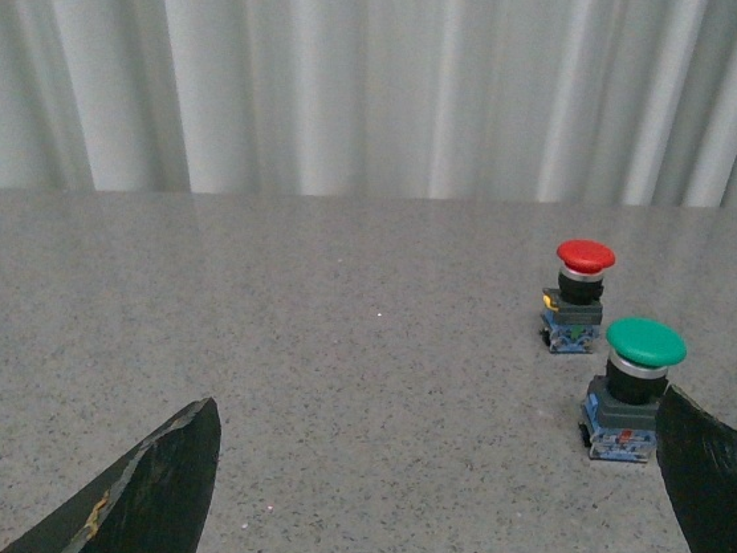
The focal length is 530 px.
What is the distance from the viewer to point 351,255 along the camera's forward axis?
20.94 inches

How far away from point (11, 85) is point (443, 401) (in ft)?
2.184

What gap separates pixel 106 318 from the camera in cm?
41.6

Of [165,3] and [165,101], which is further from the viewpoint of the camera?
[165,101]

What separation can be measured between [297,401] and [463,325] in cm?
15.0

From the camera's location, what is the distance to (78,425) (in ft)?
1.011

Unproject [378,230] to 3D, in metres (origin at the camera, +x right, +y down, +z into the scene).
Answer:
(0.011, -0.051, 0.595)

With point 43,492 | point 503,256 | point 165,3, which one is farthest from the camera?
point 165,3

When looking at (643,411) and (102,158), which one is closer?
(643,411)

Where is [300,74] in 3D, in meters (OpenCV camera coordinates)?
(-0.078, -0.232, 0.621)

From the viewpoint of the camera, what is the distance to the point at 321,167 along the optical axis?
26.45 inches

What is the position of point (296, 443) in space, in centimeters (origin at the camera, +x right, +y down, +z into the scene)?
(-4.1, 9.5, 29.7)

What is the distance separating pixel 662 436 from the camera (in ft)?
0.311

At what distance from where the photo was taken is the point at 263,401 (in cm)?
32.8

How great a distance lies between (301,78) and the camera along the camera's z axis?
622mm

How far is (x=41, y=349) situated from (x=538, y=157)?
564 mm

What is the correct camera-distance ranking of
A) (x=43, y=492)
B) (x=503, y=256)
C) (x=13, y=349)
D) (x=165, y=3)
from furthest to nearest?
(x=165, y=3) → (x=503, y=256) → (x=13, y=349) → (x=43, y=492)

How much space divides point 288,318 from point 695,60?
0.560 m

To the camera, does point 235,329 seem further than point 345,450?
Yes

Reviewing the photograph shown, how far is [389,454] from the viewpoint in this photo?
289 mm

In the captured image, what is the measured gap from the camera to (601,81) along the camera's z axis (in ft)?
2.049

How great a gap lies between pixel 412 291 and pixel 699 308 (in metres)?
0.245

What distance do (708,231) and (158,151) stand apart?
0.691 meters
